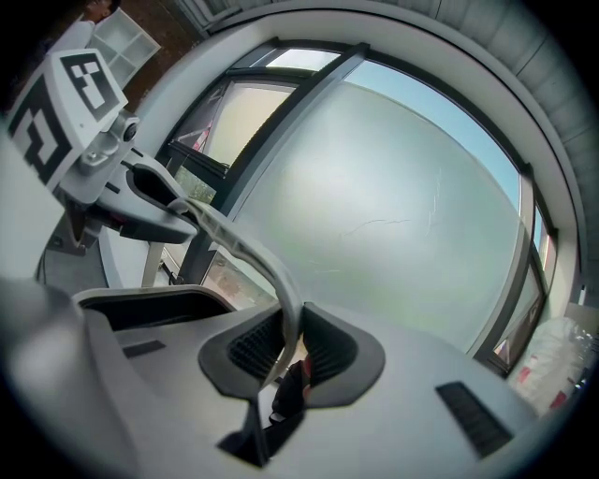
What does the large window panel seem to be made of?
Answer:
It seems to be made of frosted glass or a similar translucent material.
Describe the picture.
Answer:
A fisheye view shows a grey gripper with black parts in front of a large frosted window, with a device bearing black-and-white markers at the left and a strip of pale material between the jaws.
Check: the spot at pixel (258, 253) nearer than 64 millimetres to camera? Write 1 for yes and 0 for no.
Answer:
0
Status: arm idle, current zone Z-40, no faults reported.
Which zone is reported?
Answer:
Zone Z-40.
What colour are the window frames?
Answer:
The window frames are dark grey.
